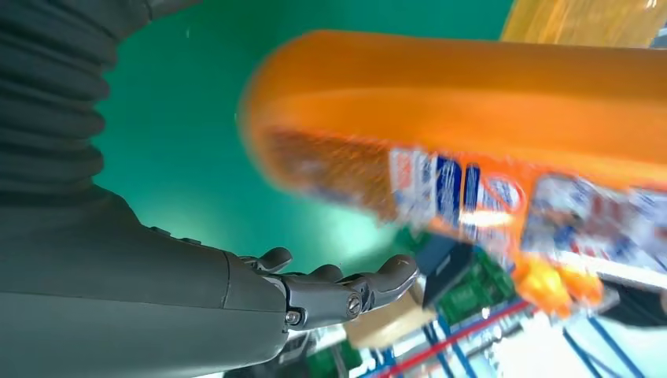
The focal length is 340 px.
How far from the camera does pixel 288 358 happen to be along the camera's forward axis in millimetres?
1045

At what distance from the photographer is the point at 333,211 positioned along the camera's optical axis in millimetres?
595

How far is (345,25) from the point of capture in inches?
13.68

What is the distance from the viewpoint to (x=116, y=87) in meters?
0.299

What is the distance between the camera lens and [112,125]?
0.323 m

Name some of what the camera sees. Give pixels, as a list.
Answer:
- blurred bottle (472, 119)

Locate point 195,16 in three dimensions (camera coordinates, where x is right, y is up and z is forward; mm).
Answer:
(-116, 149, 285)

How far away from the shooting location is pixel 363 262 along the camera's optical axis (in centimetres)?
81.8

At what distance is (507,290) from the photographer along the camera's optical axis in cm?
306.2

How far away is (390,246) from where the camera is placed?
815mm
